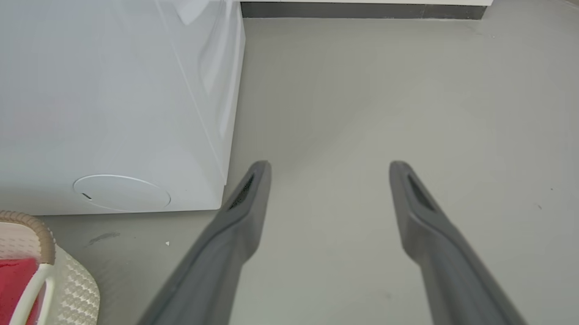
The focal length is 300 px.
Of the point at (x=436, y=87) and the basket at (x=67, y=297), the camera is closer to the basket at (x=67, y=297).
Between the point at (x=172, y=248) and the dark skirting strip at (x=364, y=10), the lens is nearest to the point at (x=172, y=248).
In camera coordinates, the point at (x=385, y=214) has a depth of 49 centimetres.
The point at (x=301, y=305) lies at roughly 42 centimetres from the camera.
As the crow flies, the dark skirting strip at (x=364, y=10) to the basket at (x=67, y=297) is 86 centimetres.
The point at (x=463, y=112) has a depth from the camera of 61 centimetres.
